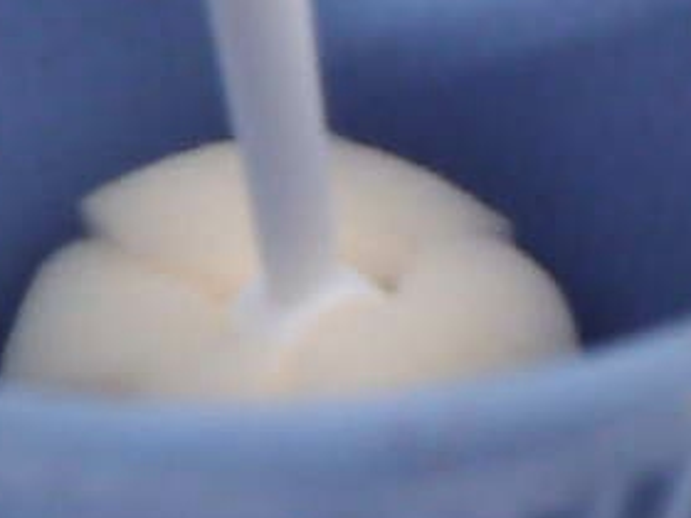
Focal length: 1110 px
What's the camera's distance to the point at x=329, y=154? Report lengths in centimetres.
11.2
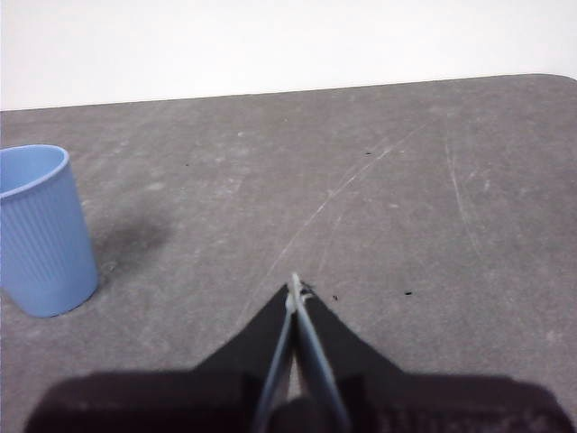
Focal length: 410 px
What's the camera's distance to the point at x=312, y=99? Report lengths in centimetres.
66.7
